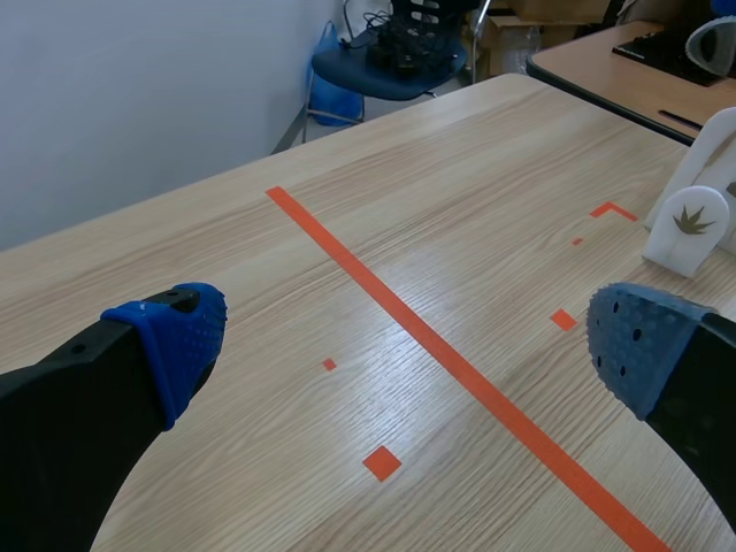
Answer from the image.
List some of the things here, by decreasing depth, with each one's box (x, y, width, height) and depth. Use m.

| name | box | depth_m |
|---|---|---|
| cardboard box | [478, 16, 102, 62] | 1.825 |
| blue plastic bag | [309, 22, 53, 104] | 1.705 |
| blue chair | [302, 0, 189, 144] | 1.425 |

